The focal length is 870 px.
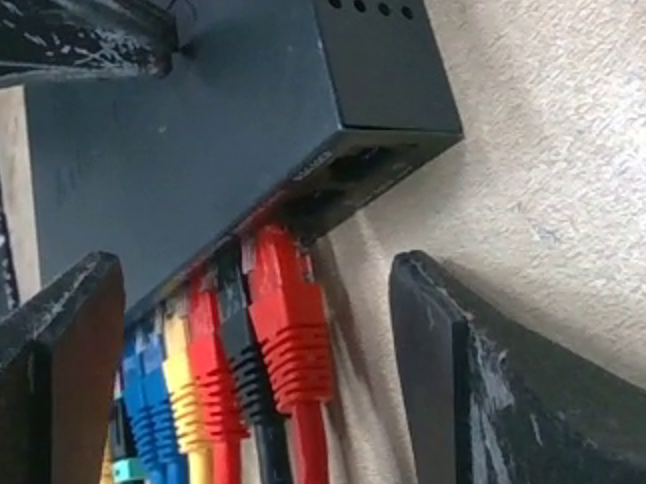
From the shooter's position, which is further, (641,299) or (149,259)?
(149,259)

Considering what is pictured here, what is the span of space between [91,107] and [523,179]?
0.418 feet

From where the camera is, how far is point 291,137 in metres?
0.14

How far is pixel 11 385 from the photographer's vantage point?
0.289 feet

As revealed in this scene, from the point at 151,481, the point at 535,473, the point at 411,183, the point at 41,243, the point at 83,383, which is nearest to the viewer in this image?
the point at 535,473

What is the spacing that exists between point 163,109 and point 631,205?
10.2cm

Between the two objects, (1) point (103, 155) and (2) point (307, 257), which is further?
(1) point (103, 155)

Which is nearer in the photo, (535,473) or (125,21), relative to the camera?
(535,473)

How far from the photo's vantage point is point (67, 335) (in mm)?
105

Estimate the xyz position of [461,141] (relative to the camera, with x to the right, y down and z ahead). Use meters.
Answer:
(0.023, -0.017, 0.145)

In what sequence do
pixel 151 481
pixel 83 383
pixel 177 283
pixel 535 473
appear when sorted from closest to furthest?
1. pixel 535 473
2. pixel 83 383
3. pixel 177 283
4. pixel 151 481

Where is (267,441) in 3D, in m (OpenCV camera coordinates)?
(-0.011, 0.038, 0.169)

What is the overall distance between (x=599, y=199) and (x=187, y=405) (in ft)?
0.35

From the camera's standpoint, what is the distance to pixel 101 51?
0.550ft

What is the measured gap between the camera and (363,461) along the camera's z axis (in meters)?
0.17

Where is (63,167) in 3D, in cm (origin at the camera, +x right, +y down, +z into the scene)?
(-7.3, -2.1, 23.9)

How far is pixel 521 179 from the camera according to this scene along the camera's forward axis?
135 mm

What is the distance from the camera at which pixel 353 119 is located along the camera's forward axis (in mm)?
132

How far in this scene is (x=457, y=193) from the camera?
0.15m

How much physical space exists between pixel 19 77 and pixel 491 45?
97 mm

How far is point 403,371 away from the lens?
0.14 meters

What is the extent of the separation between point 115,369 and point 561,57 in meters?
0.08
